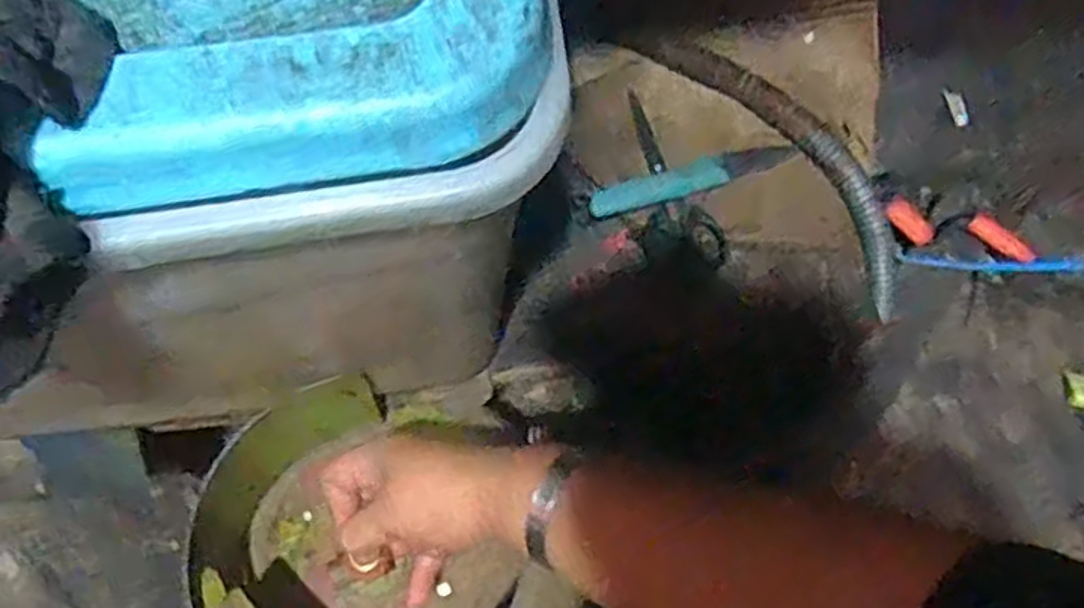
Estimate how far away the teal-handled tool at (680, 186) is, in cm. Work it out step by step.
Edges: (588, 209), (794, 148)
Actual size across the line of sight ~ 15.4 cm
Size in pixels = sqrt((794 - 588)**2 + (209 - 148)**2) = 215 px
Focal length ~ 890 px
Distance = focal length * actual size / size in pixels = 890 * 15.4 / 215 = 63.7 cm
